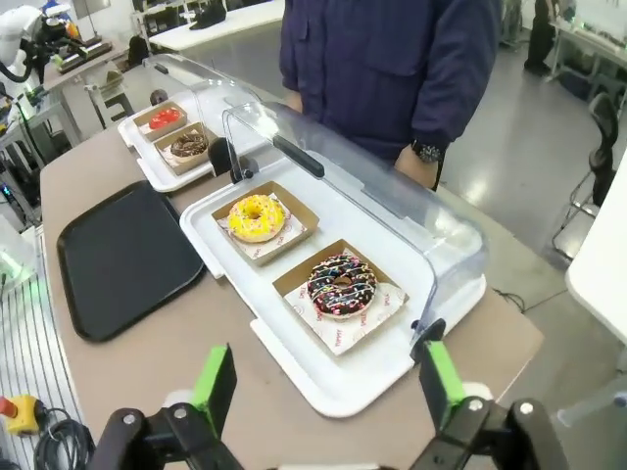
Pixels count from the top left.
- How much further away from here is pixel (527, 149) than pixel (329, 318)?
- 1.38m
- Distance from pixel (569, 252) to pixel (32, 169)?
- 3.20m
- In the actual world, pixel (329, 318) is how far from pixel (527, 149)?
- 2.02m
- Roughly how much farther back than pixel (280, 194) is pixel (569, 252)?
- 0.74m
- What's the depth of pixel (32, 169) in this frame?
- 1.91m
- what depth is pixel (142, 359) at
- 0.45m
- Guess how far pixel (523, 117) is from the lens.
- 2.06m
